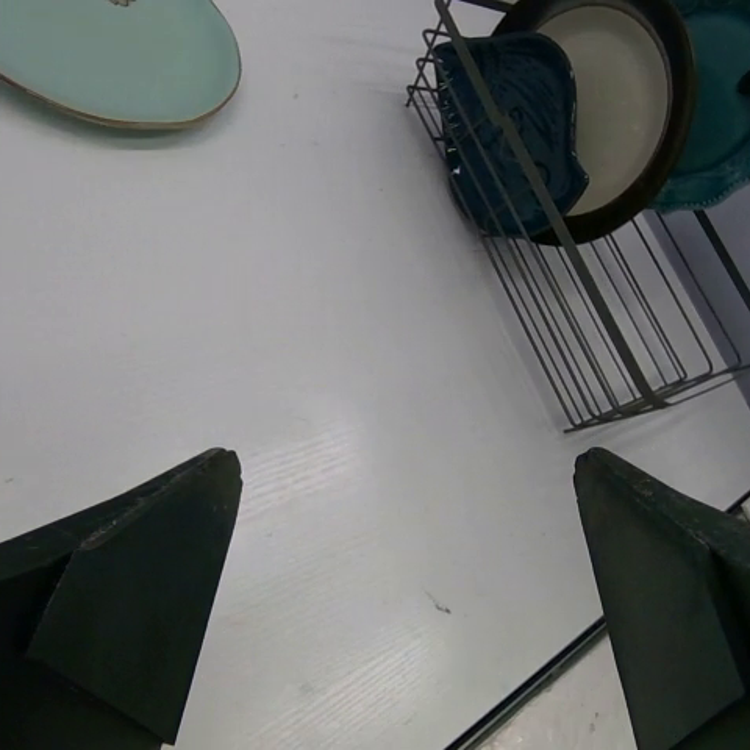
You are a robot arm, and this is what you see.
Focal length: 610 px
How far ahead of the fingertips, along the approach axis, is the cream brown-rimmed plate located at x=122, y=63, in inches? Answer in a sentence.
The fingertips would draw even with the cream brown-rimmed plate located at x=122, y=63 after a forward move of 14.5 in.

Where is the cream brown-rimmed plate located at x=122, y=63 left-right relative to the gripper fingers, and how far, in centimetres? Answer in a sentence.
Centering the tool tip on the cream brown-rimmed plate located at x=122, y=63 calls for a sideways translation of 21.3 cm left.

